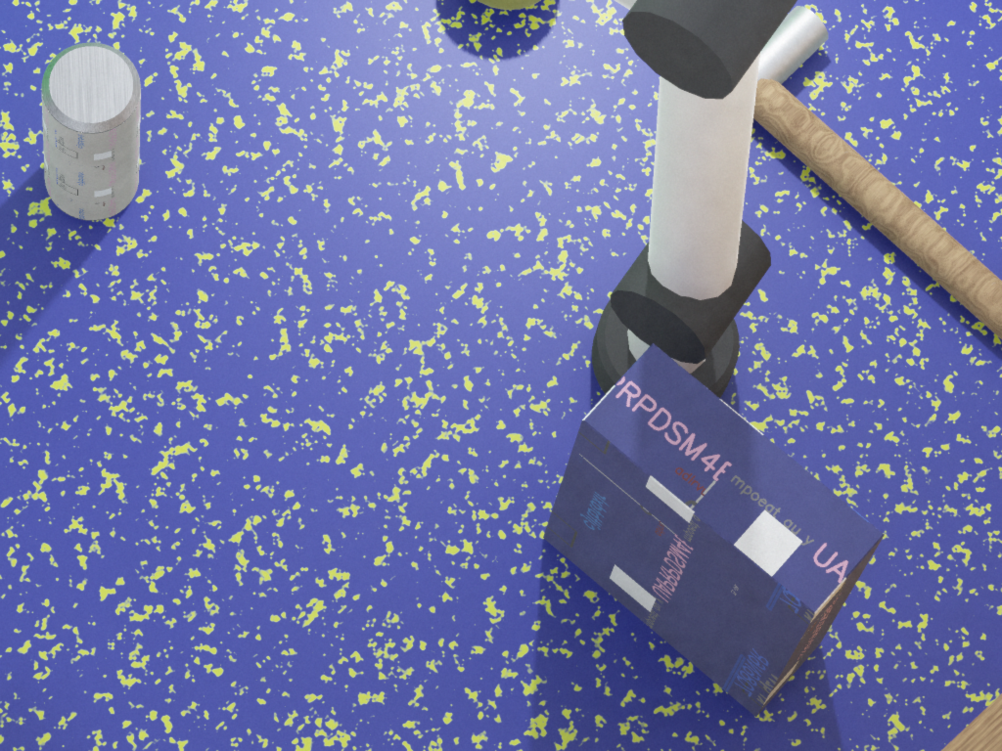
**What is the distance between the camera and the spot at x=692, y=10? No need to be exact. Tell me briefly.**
That's 1.9 m.

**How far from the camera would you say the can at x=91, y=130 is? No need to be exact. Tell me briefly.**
Somewhere near 2.2 m.

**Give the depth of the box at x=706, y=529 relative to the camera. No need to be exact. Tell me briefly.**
Roughly 2.1 m from the viewpoint.

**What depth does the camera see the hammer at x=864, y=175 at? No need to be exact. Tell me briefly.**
2.3 m, roughly.

